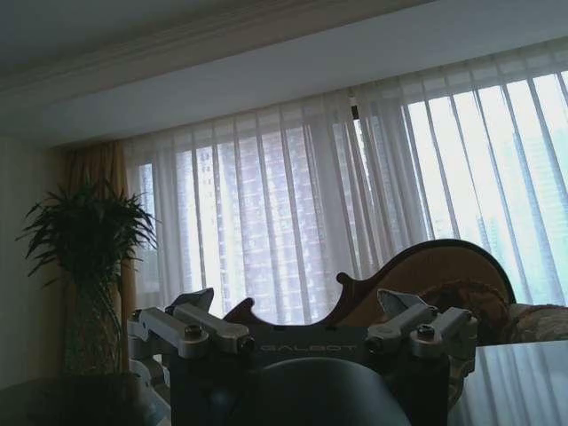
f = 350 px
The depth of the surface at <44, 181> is 2.7 meters.
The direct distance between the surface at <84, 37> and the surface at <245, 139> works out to 1.2 meters.
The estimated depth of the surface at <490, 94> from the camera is 2.4 meters.
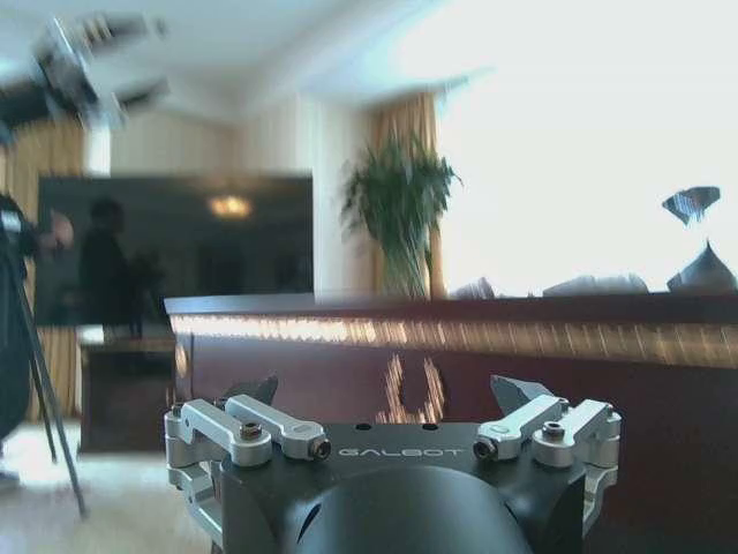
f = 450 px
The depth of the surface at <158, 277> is 2.3 meters.
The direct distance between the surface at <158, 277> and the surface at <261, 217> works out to 0.6 meters.
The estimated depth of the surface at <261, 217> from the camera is 2.3 meters.
